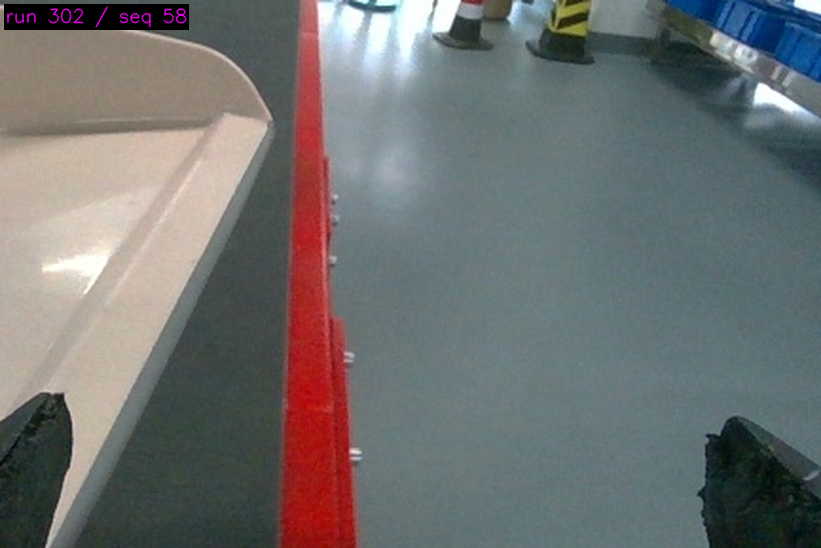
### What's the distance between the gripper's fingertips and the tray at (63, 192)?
223 mm

